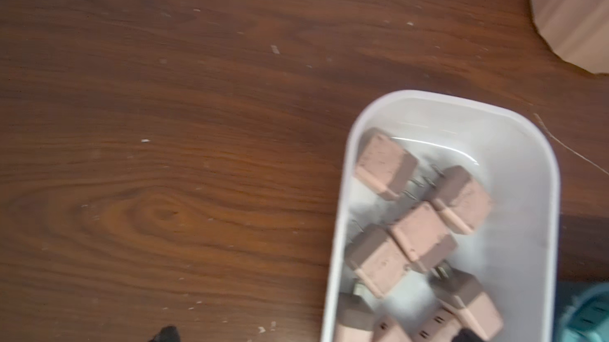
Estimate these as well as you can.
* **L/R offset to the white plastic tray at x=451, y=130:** 13 centimeters right
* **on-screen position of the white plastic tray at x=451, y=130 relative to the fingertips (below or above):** above
